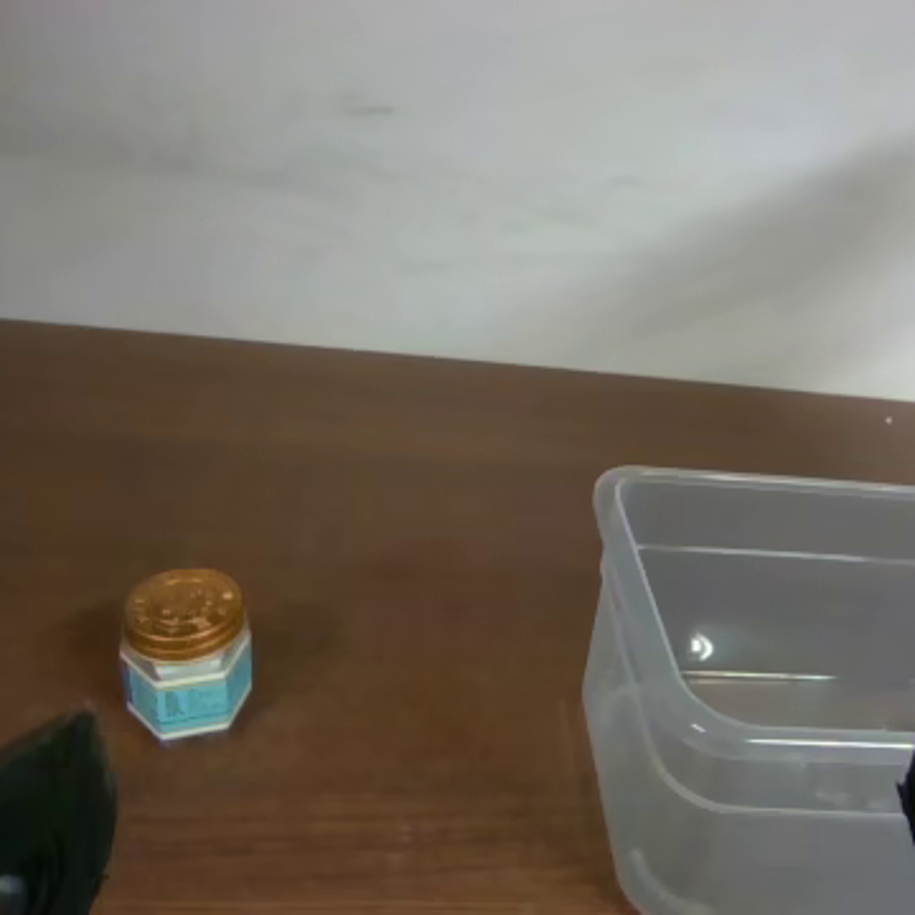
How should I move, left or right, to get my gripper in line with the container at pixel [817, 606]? Right.
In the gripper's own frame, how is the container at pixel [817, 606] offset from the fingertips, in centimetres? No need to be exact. Right: 13cm; down: 14cm; forward: 22cm.
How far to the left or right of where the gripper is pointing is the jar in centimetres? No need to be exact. Left: 11cm.
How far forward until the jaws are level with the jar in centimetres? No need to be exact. 15cm.
